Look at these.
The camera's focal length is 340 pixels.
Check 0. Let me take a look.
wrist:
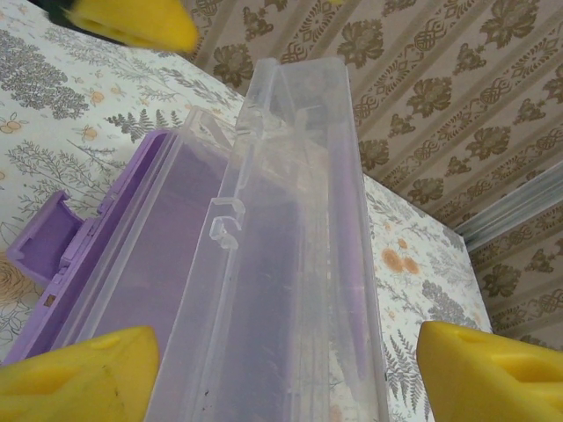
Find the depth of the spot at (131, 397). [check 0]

About 78 millimetres.

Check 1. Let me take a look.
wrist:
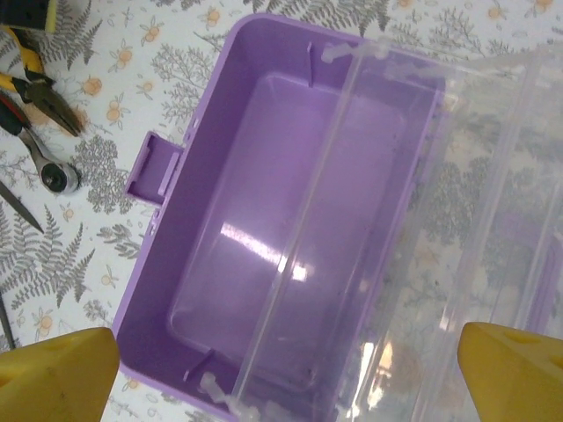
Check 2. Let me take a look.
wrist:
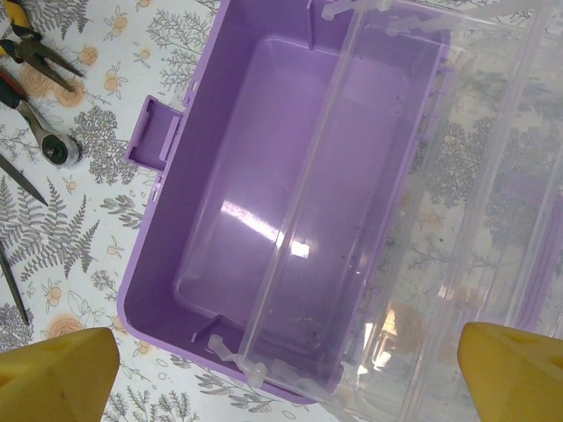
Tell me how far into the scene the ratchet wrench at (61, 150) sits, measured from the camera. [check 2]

About 305 millimetres.

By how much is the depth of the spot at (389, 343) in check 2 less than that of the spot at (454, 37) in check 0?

201 millimetres.

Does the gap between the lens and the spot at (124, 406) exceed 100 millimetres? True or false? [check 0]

False.

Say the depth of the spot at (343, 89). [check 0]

About 206 millimetres.

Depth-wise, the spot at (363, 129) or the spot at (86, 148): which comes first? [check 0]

The spot at (86, 148).

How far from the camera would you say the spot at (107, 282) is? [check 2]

About 308 millimetres.

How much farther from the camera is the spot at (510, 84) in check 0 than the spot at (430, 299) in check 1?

235 millimetres.

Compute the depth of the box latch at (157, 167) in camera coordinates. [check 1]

About 246 millimetres.

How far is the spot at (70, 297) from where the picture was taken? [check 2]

About 311 millimetres.

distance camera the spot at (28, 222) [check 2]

About 322 millimetres.

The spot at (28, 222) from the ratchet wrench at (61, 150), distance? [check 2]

About 80 millimetres.

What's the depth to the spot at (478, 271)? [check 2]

About 271 millimetres.

